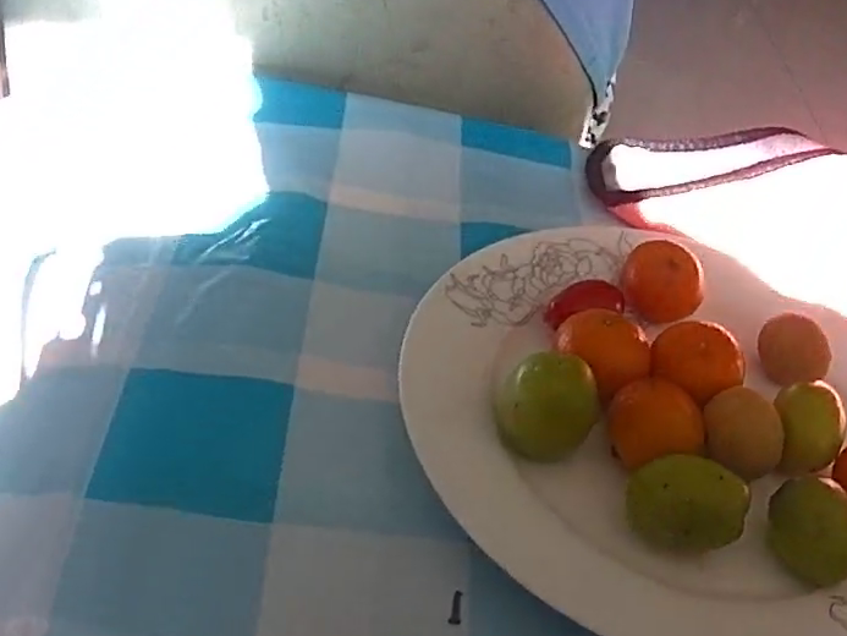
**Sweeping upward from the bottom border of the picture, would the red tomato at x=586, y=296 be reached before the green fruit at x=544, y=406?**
No.

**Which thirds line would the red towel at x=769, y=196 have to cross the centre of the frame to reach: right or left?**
Left.

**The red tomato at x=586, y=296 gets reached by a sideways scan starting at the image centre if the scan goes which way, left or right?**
Right.

